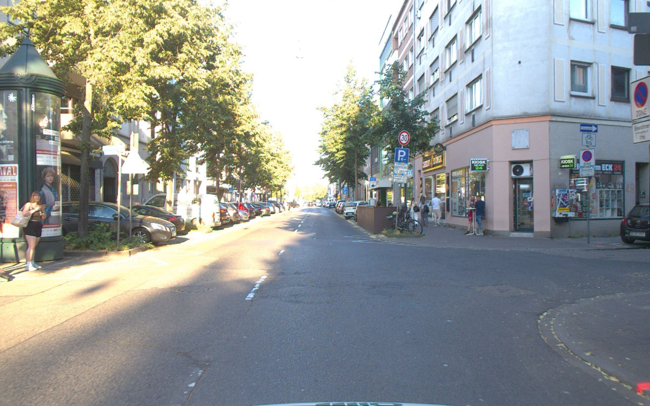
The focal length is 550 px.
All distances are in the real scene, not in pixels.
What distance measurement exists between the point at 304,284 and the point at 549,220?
14.0 m

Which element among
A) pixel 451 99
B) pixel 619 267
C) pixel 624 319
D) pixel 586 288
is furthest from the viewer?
pixel 451 99

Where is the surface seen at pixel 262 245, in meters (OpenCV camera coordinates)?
(-2.47, 1.59, 20.02)

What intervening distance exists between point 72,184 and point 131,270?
53.9ft

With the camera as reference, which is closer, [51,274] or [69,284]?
[69,284]

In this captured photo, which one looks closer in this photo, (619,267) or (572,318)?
(572,318)

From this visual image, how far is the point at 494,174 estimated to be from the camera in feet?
72.4

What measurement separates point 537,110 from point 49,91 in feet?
55.3

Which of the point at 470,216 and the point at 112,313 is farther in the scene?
the point at 470,216

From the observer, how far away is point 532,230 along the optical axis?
72.5 ft

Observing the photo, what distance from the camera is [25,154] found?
13181 mm

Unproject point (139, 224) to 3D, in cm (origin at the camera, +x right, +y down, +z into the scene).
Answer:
(-642, 81, 1844)

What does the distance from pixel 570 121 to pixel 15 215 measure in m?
19.1

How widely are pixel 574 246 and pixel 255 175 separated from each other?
37.5 m

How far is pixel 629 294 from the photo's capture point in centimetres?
953

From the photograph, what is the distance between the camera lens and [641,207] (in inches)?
777

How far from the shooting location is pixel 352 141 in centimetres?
5087

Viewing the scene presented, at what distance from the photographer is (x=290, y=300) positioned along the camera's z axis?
337 inches

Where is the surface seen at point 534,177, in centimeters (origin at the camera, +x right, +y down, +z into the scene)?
(789, -82, 2117)

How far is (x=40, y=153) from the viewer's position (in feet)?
43.4

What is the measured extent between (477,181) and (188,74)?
1525 cm

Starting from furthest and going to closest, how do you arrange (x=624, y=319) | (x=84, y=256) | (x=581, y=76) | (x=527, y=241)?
(x=581, y=76), (x=527, y=241), (x=84, y=256), (x=624, y=319)

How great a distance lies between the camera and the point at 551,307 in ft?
27.3
